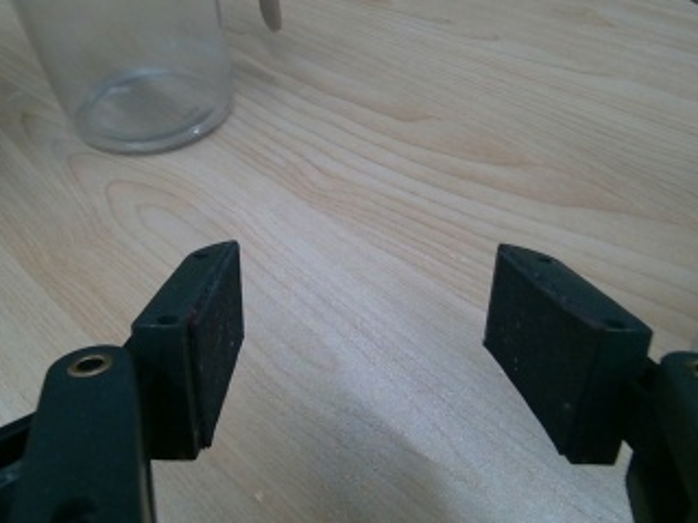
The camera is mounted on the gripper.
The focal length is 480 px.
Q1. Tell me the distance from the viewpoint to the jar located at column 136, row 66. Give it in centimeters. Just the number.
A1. 18.0

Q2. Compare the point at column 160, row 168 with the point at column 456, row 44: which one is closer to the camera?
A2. point at column 160, row 168

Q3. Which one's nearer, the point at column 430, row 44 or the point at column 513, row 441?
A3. point at column 513, row 441

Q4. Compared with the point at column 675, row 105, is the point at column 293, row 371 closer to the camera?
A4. yep

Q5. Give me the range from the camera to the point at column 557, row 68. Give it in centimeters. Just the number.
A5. 26.1

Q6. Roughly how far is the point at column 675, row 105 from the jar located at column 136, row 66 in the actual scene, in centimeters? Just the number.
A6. 25.1

